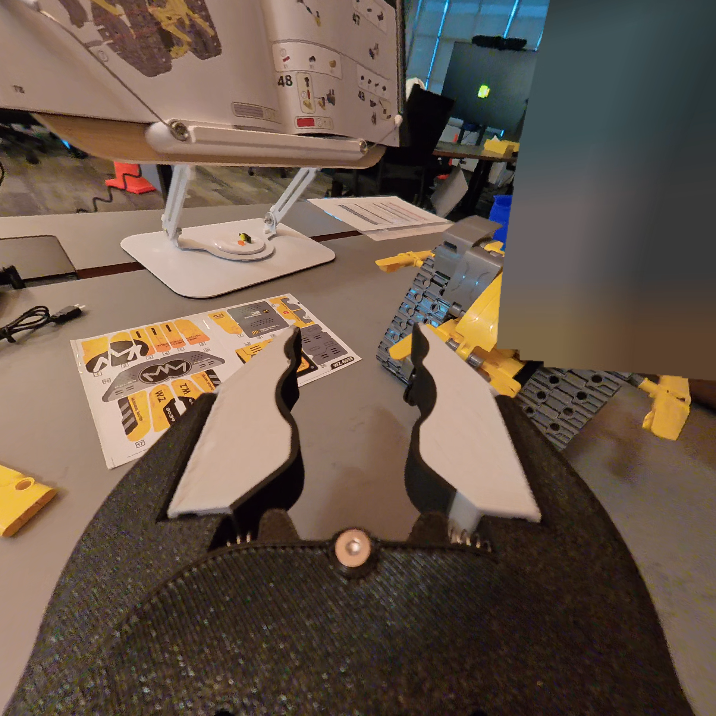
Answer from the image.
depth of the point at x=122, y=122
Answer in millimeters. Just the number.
197

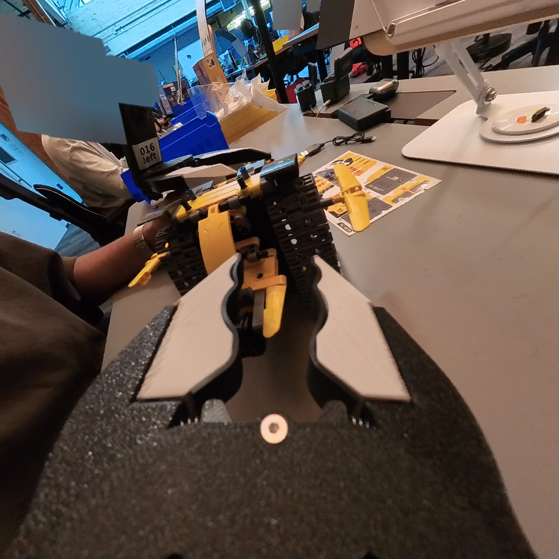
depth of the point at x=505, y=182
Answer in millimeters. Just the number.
240

